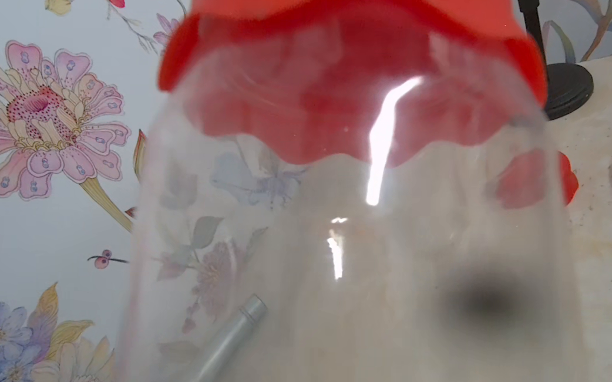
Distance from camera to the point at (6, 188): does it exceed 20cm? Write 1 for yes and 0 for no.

1

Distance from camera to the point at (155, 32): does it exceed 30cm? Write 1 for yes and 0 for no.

1

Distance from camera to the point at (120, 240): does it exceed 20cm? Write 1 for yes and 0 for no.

1

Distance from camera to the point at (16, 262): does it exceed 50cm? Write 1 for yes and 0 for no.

0

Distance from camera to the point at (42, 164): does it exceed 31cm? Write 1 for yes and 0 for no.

1

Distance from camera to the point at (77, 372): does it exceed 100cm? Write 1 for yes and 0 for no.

0

